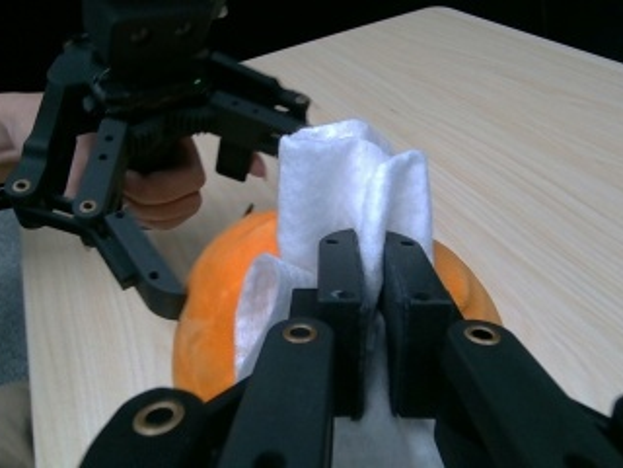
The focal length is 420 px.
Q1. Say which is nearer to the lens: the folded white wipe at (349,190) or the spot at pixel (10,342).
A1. The folded white wipe at (349,190).

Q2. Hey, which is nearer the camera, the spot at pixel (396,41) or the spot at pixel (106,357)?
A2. The spot at pixel (106,357).

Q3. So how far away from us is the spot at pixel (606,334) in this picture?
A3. 223 millimetres.

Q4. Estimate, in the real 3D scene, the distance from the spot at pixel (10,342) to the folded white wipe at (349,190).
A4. 1314 millimetres.

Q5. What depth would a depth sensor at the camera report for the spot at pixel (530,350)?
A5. 221 millimetres.

